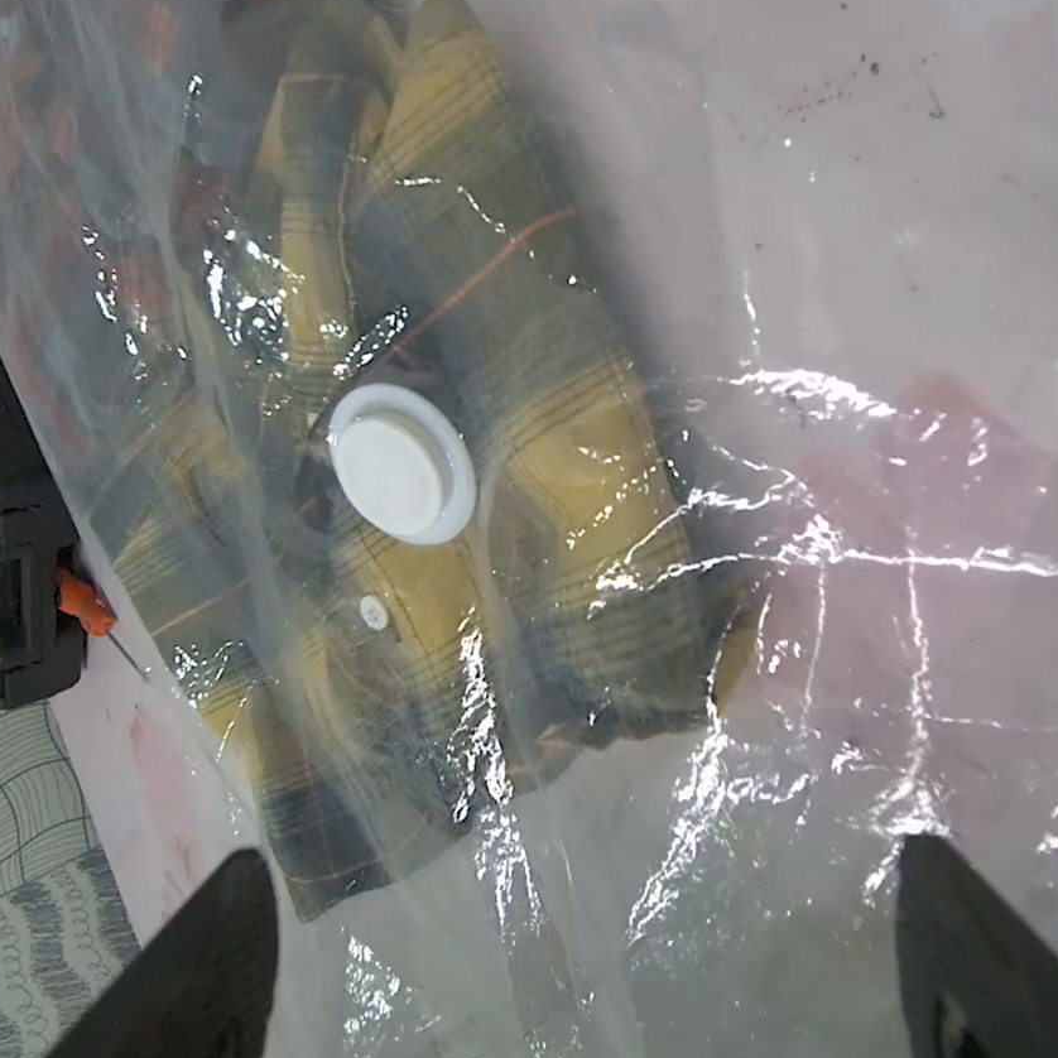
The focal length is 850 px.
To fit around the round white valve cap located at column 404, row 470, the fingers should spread 54mm.
